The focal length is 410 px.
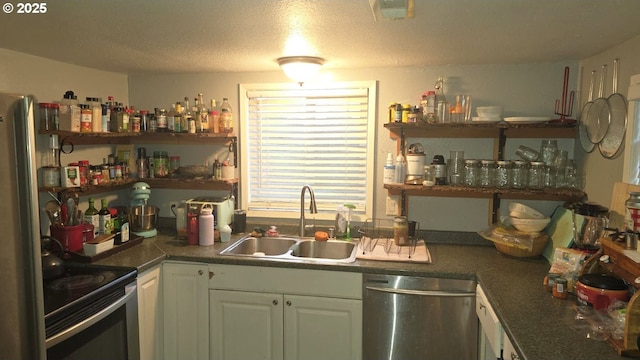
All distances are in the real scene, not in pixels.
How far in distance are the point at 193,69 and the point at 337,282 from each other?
5.67 feet

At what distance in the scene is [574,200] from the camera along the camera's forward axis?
2.41 metres

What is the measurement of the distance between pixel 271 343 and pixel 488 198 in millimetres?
1617

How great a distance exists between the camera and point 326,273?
2244mm

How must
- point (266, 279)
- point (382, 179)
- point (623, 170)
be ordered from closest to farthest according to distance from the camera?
point (623, 170) < point (266, 279) < point (382, 179)

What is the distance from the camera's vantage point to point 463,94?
8.62 feet

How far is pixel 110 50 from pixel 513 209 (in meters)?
2.46

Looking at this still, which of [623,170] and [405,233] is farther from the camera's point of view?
[405,233]

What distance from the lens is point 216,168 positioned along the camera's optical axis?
9.53ft

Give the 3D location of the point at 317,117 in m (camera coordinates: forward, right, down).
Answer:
(2.83, -0.02, -0.43)

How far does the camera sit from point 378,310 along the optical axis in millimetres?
2207

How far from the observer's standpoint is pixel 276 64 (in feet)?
8.52

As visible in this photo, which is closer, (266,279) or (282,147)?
(266,279)

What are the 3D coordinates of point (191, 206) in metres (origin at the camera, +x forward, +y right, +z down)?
(2.76, -0.86, 0.18)

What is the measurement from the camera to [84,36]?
1.93 m

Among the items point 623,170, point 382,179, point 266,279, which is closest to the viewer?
point 623,170

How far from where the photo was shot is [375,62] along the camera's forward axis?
2.53 metres

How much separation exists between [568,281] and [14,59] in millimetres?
2972

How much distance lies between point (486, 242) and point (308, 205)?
121 cm

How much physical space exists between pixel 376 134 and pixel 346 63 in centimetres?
51

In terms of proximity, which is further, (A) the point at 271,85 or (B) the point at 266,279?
(A) the point at 271,85

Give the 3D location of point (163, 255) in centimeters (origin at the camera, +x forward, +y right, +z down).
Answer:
(239, -91, 44)

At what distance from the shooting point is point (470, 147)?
2.64m
